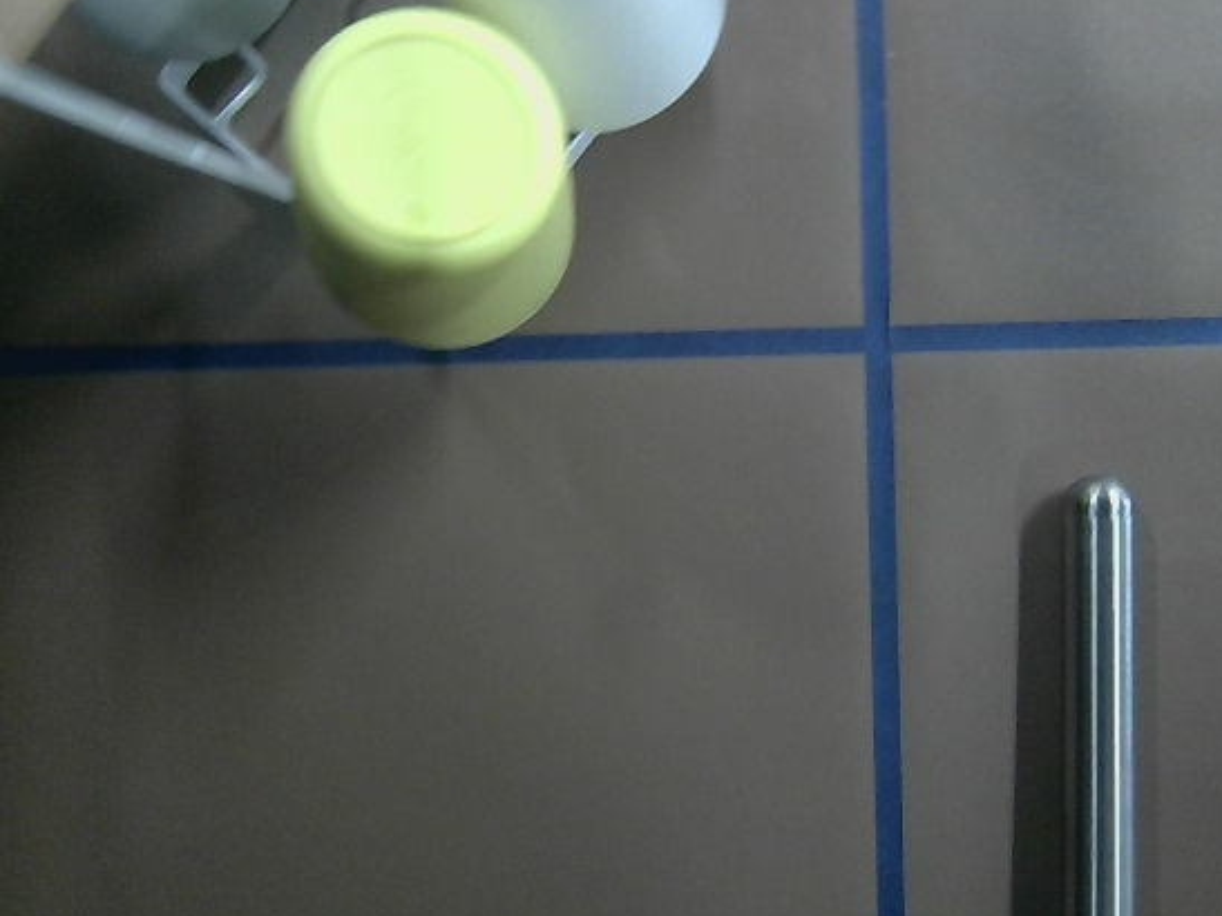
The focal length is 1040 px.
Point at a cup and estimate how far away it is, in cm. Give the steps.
Pixel: (425, 119)
Opposite edges: (298, 200), (564, 156)
Size in the image = √((564 - 298)² + (200 - 156)²) = 270 px
Actual size ≈ 5.5 cm
Depth = focal length · actual size / size in the image = 1040 · 5.5 / 270 = 21.2 cm
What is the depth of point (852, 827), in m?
0.370
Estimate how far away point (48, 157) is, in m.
0.375
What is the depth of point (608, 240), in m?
0.370
